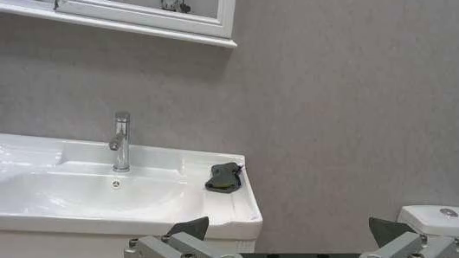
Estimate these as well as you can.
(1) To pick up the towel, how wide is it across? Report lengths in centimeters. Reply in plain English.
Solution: It measures about 9.1 centimetres.
